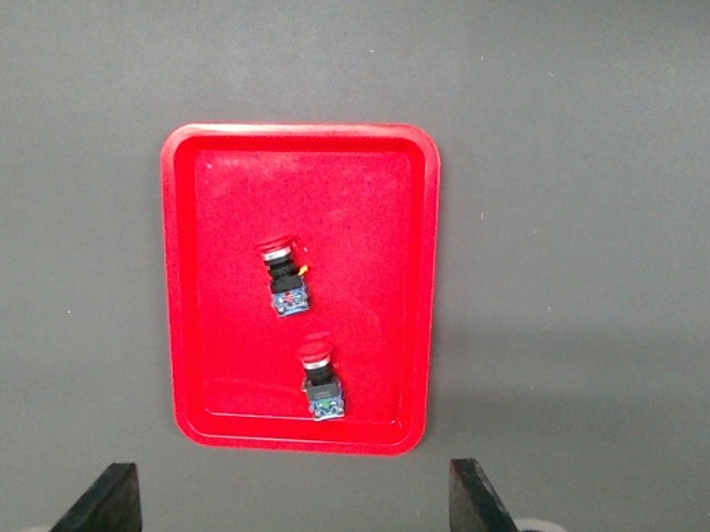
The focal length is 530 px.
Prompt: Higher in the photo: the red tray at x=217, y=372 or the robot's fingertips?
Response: the red tray at x=217, y=372

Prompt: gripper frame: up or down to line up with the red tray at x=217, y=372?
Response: down

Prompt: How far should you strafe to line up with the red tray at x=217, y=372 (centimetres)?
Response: left 11.4 cm

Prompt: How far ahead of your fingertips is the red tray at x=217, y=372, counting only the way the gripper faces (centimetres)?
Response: 41.1 cm

